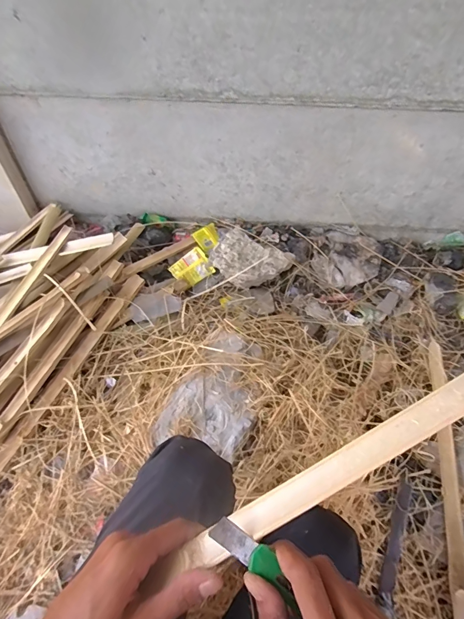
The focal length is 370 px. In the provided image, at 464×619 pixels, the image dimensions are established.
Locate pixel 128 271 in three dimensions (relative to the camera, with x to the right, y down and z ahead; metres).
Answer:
(-0.304, -0.113, 1.092)

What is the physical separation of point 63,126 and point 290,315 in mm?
824

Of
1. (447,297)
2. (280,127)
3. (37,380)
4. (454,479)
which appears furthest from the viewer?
(447,297)

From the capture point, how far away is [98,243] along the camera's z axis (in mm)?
1053

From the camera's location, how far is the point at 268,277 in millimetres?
1099

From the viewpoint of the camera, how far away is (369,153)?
1.044 meters

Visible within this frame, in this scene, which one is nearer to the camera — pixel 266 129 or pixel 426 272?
pixel 266 129

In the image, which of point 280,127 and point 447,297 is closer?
point 280,127

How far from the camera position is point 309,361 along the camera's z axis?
2.921 feet

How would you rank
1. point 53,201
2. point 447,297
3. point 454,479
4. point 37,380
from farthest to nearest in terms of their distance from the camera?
point 53,201 → point 447,297 → point 37,380 → point 454,479

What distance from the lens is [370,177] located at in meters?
1.105

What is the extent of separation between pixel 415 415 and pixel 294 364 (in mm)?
587

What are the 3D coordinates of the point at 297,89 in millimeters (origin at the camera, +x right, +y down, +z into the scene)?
(162, -542, 914)

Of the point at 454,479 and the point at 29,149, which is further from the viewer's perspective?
the point at 29,149

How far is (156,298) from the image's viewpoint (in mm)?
1088

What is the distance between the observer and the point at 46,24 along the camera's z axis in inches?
33.53

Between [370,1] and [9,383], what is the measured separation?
115.2 cm

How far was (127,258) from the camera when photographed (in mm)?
1181

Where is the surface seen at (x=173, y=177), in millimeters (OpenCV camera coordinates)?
(-179, -403, 1136)

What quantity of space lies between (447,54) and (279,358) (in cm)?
77.7

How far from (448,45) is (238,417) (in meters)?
0.935

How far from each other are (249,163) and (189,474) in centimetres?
89.4

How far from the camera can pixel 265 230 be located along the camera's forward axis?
123.0cm
